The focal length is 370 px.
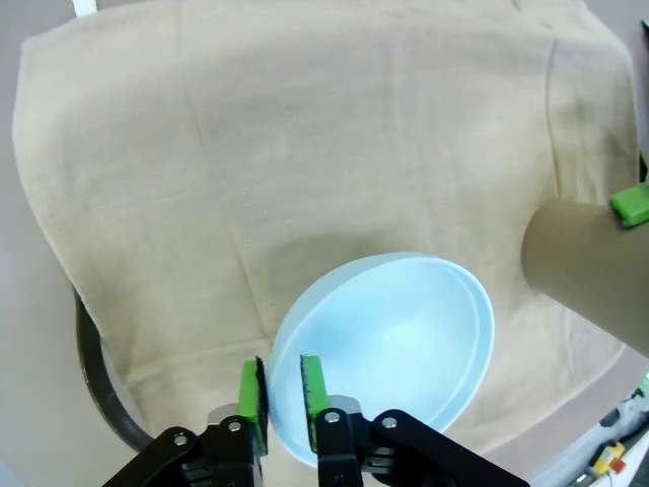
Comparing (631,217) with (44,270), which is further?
(44,270)

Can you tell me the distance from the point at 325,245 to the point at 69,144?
0.448 feet

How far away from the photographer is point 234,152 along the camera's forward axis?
16.8 centimetres

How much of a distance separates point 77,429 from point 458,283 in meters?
0.247

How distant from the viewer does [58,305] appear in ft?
0.551

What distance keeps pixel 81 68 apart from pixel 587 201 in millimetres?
342

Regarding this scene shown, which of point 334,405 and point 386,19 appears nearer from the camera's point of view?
point 334,405

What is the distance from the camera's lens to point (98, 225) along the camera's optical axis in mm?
155

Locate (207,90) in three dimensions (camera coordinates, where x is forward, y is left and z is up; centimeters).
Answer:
(15.4, 5.0, 7.4)

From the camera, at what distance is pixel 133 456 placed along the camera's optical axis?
20.0 cm

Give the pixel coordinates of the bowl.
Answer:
(385,355)

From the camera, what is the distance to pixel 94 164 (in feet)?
0.487

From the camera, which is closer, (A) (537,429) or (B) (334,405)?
(B) (334,405)

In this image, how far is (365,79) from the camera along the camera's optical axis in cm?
17.1

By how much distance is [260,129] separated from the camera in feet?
0.551

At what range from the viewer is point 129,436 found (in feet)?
0.526

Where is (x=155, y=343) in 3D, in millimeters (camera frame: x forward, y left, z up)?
(180, 86, -49)

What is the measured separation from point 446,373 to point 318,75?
161 millimetres
